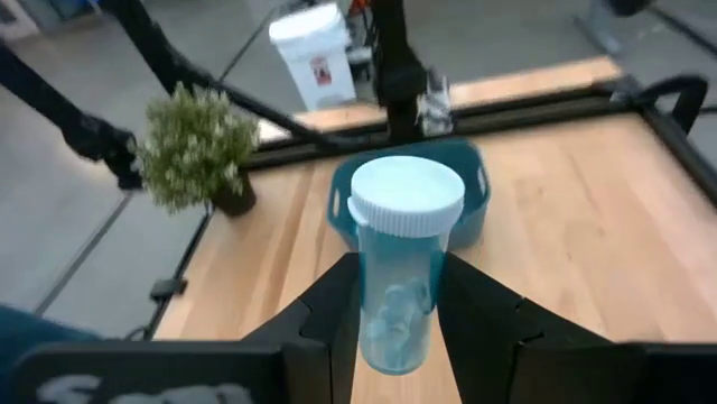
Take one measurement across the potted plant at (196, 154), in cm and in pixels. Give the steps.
Physical size ≈ 17.1 cm
Edge pixels: (194, 205), (200, 90)
Size in pixels = √((200 - 194)² + (205 - 90)²) = 115 px
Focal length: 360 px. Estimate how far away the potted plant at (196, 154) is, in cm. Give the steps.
Depth = focal length · physical size / size in pixels = 360 · 17.1 / 115 = 53.5 cm
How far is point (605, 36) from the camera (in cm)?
218.4
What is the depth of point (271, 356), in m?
0.035
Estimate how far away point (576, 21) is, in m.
2.511
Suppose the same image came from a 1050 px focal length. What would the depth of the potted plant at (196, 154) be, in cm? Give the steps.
Depth = focal length · physical size / size in pixels = 1050 · 17.1 / 115 = 156.1 cm
